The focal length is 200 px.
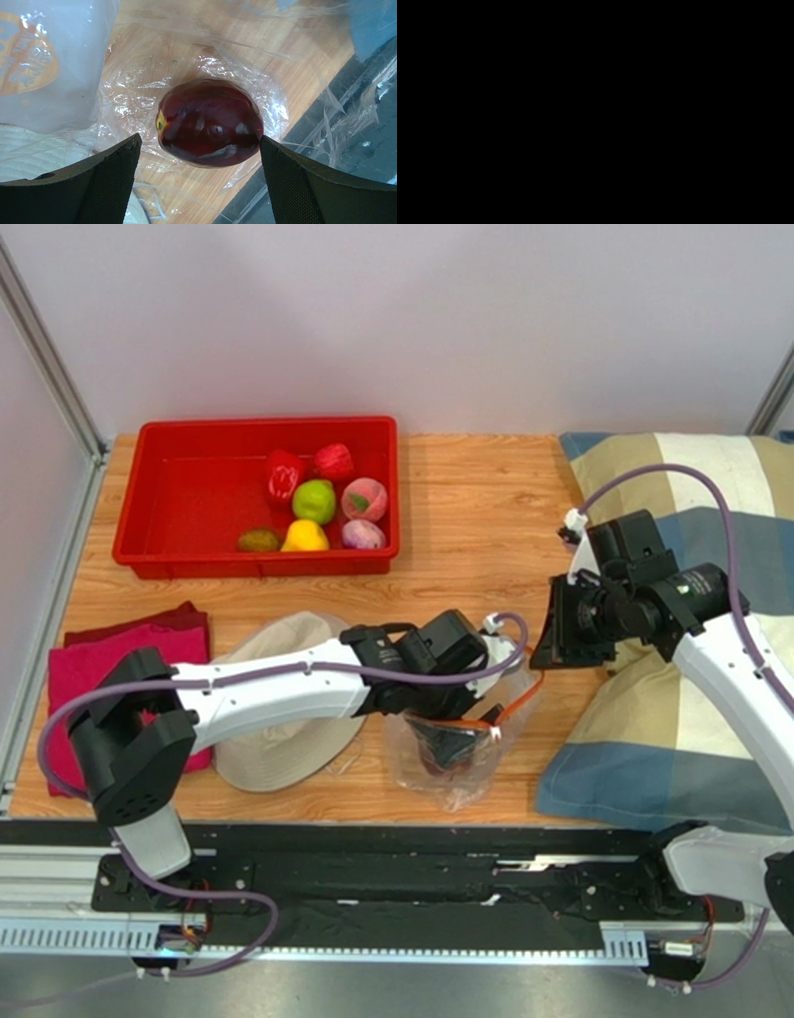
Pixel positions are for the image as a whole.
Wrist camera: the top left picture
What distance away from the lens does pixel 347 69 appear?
20.2 cm

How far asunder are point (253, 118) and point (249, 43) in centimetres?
7.8

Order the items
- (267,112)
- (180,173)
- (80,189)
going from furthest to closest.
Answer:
1. (180,173)
2. (267,112)
3. (80,189)

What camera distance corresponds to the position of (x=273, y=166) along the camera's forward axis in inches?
4.73

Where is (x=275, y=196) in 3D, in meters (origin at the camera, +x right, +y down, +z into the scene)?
(0.043, 0.048, 0.117)

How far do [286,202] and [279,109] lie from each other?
5.03 inches

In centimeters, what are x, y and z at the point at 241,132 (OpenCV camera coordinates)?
(2.8, 1.3, 14.2)

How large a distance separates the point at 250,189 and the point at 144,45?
0.674 ft

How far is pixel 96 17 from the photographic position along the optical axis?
170 millimetres

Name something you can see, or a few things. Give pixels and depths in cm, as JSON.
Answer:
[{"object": "dark maroon fake fruit", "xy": [209, 122], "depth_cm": 13.8}]

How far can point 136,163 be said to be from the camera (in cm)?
14.0

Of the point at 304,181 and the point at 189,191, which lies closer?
the point at 304,181

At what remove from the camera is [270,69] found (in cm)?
19.6

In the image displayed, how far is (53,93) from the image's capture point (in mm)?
191

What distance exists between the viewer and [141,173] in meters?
0.231

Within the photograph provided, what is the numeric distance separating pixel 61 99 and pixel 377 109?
330mm

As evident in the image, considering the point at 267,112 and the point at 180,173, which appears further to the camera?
the point at 180,173

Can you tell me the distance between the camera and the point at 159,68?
0.189 m
